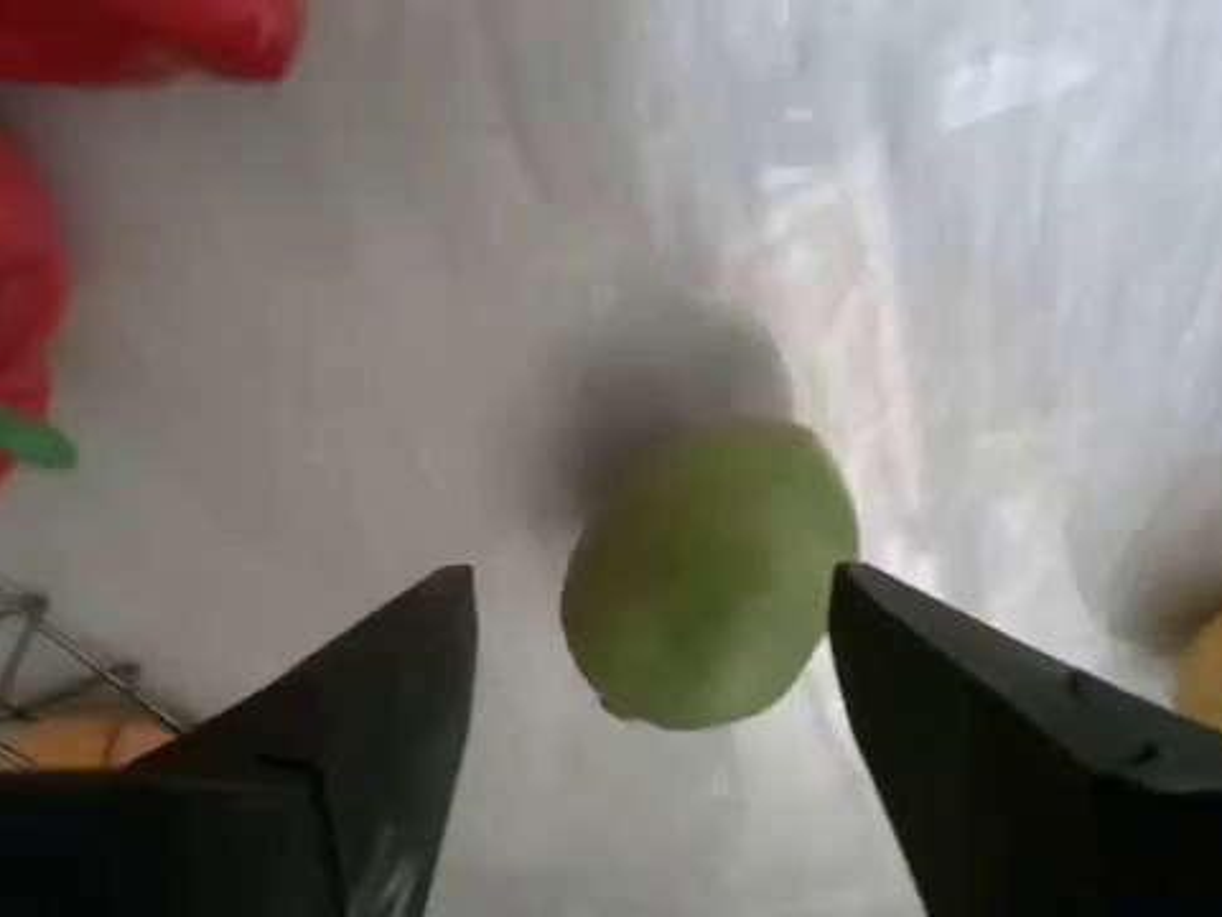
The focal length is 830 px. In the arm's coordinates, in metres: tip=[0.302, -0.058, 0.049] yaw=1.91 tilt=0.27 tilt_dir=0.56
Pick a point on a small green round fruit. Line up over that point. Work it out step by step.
Small green round fruit: at (709, 571)
Spot straight below the gripper: (608, 380)
Gap right in the picture ≈ 0.011 m
Gap up in the picture ≈ -0.010 m
Picture right, in the arm's axes = (cos(yaw), sin(yaw)) = (cos(1.91), sin(1.91)) = (-0.333, 0.943)
Picture up, in the arm's axes = (-sin(yaw), cos(yaw)) = (-0.943, -0.333)
Move = gap right · picture right + gap up · picture up = 0.011 · (-0.333, 0.943) + (-0.010) · (-0.943, -0.333) = (0.006, 0.014) m
Goal = tip + move = (0.302, -0.058) + (0.006, 0.014) = (0.308, -0.044) m
Distance to move = √(0.006² + 0.014²) = 0.015 m
Lined up before moving (within 0.02 m)? 0.015 < 0.02, so yes
